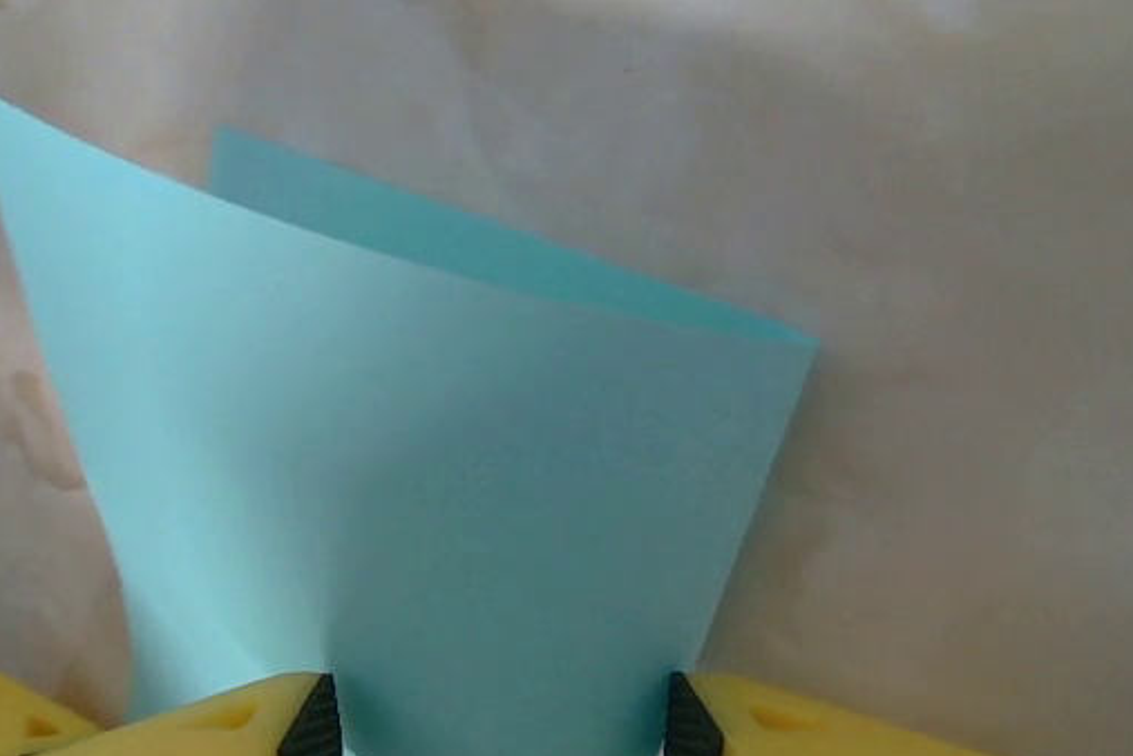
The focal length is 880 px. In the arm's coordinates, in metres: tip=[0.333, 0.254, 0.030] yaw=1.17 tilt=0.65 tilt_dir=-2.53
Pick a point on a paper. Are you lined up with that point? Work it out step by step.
Paper: pixel (436, 457)
Where the gripper would land if lowered vertically: (534, 691)
Offset right in the picture ≈ -0.010 m
Offset up in the picture ≈ 0.026 m
Picture right, in the arm's axes = (cos(yaw), sin(yaw)) = (cos(1.17), sin(1.17)) = (0.390, 0.921)
Picture up, in the arm's axes = (-sin(yaw), cos(yaw)) = (-0.921, 0.390)
Move = offset right × picture right + offset up × picture up = -0.010 × (0.390, 0.921) + 0.026 × (-0.921, 0.390) = (-0.028, 0.001) m
New position = tip + move = (0.333, 0.254) + (-0.028, 0.001) = (0.305, 0.255) m
Length of the move = √((-0.028)² + 0.001²) = 0.028 m
Lined up (within 0.02 m)? 0.028 ≥ 0.02, so no
